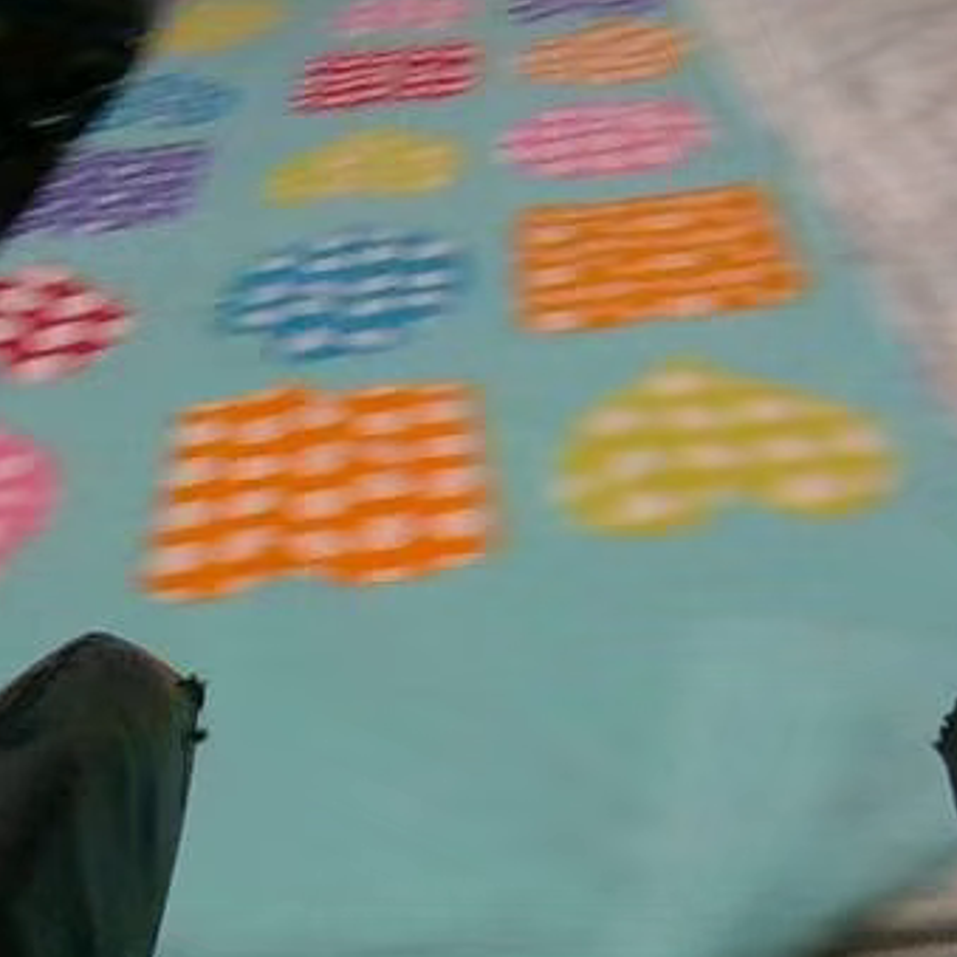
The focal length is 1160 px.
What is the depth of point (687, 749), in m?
0.339
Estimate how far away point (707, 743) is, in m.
0.340
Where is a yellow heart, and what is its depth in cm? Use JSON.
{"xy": [690, 441], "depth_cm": 46.5}
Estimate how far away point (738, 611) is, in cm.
38.8
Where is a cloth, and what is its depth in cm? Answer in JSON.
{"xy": [450, 393], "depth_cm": 51.0}
